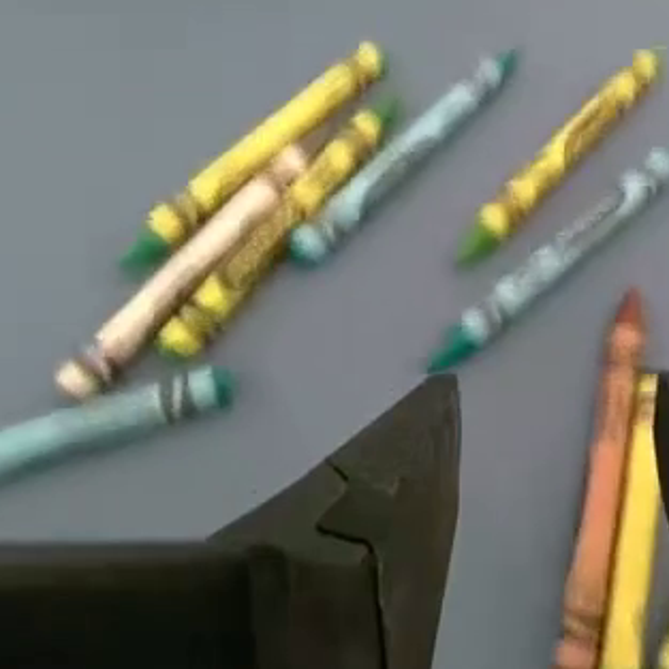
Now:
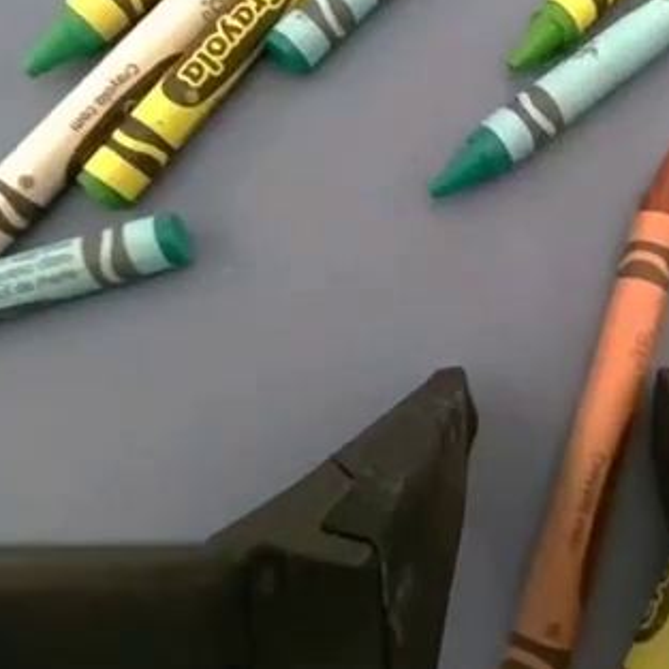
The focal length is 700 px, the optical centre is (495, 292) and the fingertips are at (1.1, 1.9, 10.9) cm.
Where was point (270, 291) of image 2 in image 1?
[293, 426]
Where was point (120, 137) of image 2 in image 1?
[184, 312]
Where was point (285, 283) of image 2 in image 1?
[304, 419]
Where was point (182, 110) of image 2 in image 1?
[228, 292]
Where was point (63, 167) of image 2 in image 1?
[141, 334]
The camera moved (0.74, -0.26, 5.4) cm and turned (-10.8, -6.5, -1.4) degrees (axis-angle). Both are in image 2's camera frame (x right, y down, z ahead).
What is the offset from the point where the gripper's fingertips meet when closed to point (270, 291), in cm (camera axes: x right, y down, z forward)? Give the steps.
Same point in image 1: (293, 426)
Lens distortion: small
With the camera's turn undone = (293, 426) rotated by (10.8, 6.5, 1.4) degrees = (378, 287)
Shift in x = 378 − 270 = 108 px
Pixels from centre = 378 − 495 = -117 px
Depth = (focal length × move right − pixels from centre × move ahead) ÷ shift = (700 × 0.74 − (-117) × 5.4) ÷ 108 = (518 − (-631.8)) ÷ 108 = 1149.8 ÷ 108 = 10.6 cm
Right of the camera = (x − centre x) × depth ÷ focal length = (270 − 495) × 10.6 ÷ 700 = -3.4 cm
Down from the camera = (y − centre y) × depth ÷ focal length = (291 − 292) × 10.6 ÷ 700 = 0.0 cm
From the fingertips = (right, down, depth) − fingertips = (-3.4, 0.0, 10.6) − (1.1, 1.9, 10.9) = (-4.5, -1.9, -0.3) cm
Would closing now pinch that exact spot? no
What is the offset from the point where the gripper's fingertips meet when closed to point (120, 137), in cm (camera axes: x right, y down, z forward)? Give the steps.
Same point in image 1: (184, 312)
Lens distortion: small
With the camera's turn undone = (184, 312) rotated by (10.8, 6.5, 1.4) degrees = (273, 174)
Shift in x = 273 − 120 = 153 px
Pixels from centre = 273 − 495 = -222 px
Depth = (focal length × move right − pixels from centre × move ahead) ÷ shift = (700 × 0.74 − (-222) × 5.4) ÷ 153 = (518 − (-1198.8)) ÷ 153 = 1716.8 ÷ 153 = 11.2 cm
Right of the camera = (x − centre x) × depth ÷ focal length = (120 − 495) × 11.2 ÷ 700 = -6.0 cm
Down from the camera = (y − centre y) × depth ÷ focal length = (137 − 292) × 11.2 ÷ 700 = -2.5 cm
From the fingertips = (right, down, depth) − fingertips = (-6.0, -2.5, 11.2) − (1.1, 1.9, 10.9) = (-7.1, -4.4, 0.3) cm
Would closing now pinch that exact spot? no
